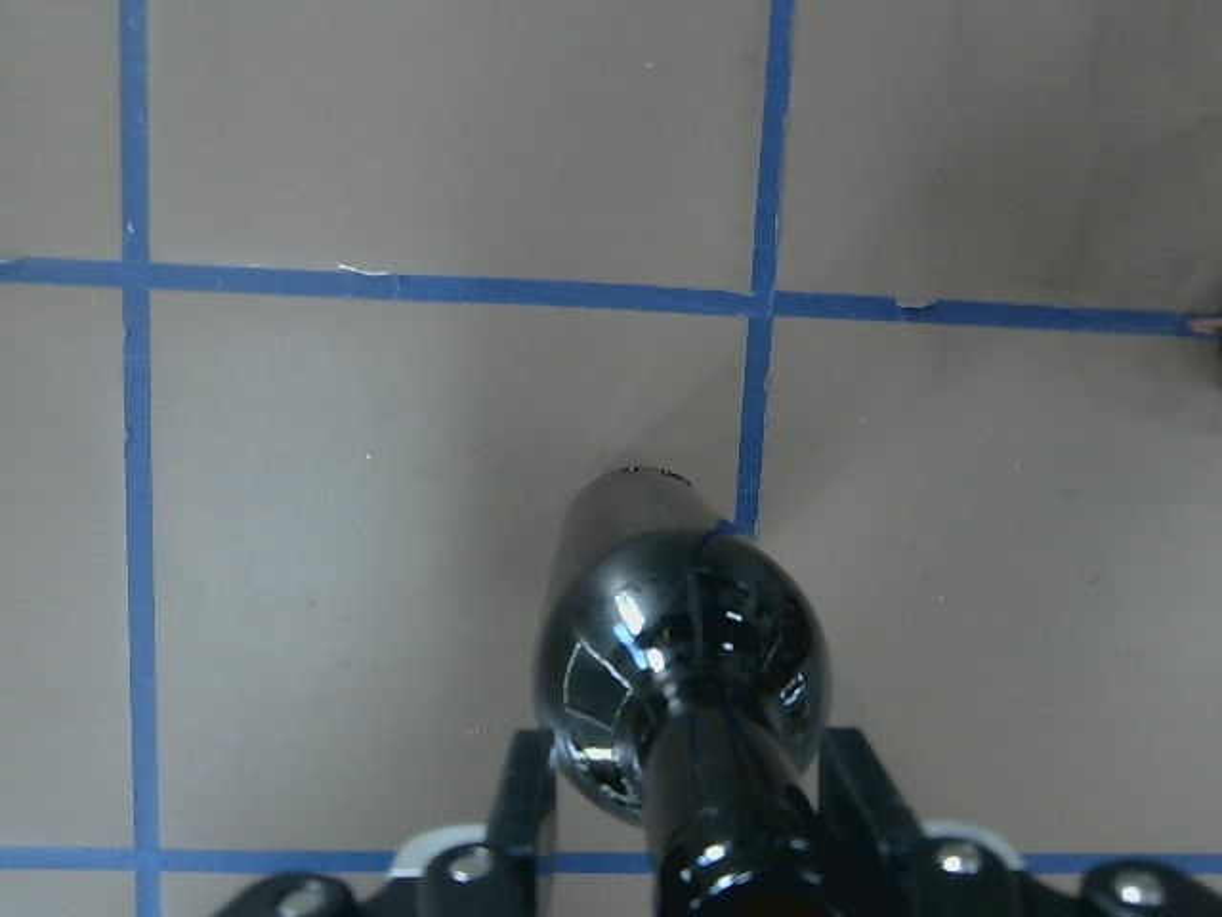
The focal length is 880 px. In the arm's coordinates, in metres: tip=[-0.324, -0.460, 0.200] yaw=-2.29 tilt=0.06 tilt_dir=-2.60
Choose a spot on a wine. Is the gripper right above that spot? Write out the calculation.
Wine: pixel (682, 650)
Spot straight below the gripper: (619, 541)
Offset right in the picture ≈ 0.004 m
Offset up in the picture ≈ 0.013 m, after correcting for the viewing angle (in raw pixels, the point is below the landing spot)
Picture right, in the arm's axes = (cos(yaw), sin(yaw)) = (cos(-2.29), sin(-2.29)) = (-0.659, -0.752)
Picture up, in the arm's axes = (-sin(yaw), cos(yaw)) = (0.752, -0.659)
Move = offset right × picture right + offset up × picture up = 0.004 × (-0.659, -0.752) + 0.013 × (0.752, -0.659) = (0.007, -0.012) m
Goal = tip + move = (-0.324, -0.460) + (0.007, -0.012) = (-0.317, -0.472) m
Distance to move = √(0.007² + (-0.012)²) = 0.014 m
Lined up (within 0.02 m)? 0.014 < 0.02, so yes
